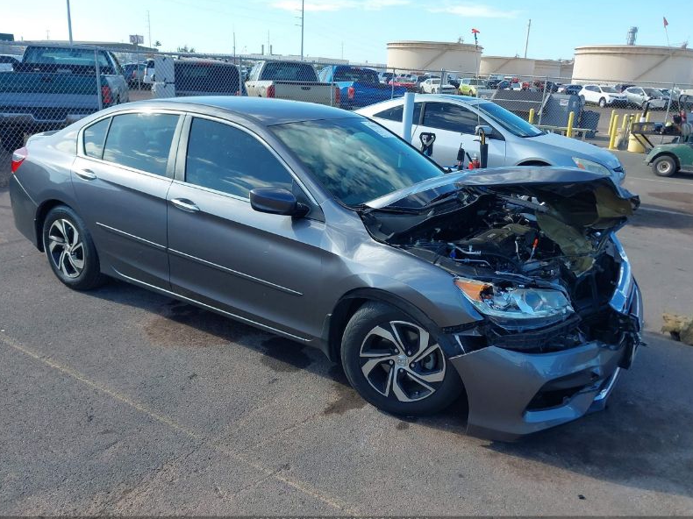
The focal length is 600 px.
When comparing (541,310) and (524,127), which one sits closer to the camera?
(541,310)

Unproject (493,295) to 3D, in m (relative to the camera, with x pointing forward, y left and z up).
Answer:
(3.12, -0.77, -0.19)

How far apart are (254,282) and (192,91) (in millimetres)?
11563

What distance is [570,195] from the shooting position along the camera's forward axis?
3558mm

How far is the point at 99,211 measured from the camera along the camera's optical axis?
4.67m

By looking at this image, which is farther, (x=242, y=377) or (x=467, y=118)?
(x=467, y=118)

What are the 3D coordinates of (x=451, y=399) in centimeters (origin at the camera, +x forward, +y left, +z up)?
(329, -58, -77)

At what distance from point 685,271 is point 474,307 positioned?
4599 mm

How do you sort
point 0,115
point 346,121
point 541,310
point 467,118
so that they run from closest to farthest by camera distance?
point 541,310
point 346,121
point 467,118
point 0,115

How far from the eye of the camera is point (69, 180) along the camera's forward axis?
15.9 ft

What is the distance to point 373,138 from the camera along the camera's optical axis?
458 centimetres

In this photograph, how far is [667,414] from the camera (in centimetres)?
369

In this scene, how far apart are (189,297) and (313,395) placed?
124 cm

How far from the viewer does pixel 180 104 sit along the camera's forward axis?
14.8 ft

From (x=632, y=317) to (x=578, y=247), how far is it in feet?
1.64

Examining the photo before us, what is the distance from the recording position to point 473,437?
3347 mm

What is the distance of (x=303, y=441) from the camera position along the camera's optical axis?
3.27 meters

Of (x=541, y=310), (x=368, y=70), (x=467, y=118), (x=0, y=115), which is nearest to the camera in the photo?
(x=541, y=310)

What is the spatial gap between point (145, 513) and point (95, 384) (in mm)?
1285

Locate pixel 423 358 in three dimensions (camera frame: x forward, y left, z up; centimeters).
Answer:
(331, -42, -55)

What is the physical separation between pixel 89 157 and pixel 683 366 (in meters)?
4.83

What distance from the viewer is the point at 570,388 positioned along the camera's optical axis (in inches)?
123

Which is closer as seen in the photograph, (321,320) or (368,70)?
(321,320)
